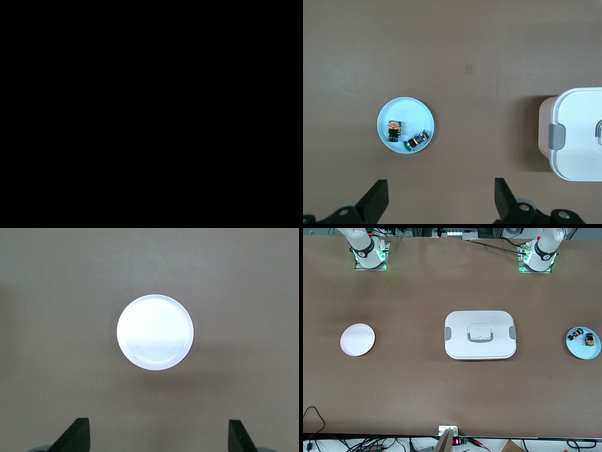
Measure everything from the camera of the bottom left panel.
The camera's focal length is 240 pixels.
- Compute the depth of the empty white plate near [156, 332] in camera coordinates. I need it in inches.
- 23.2 inches, roughly.
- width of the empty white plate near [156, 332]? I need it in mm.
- Around 188 millimetres across.
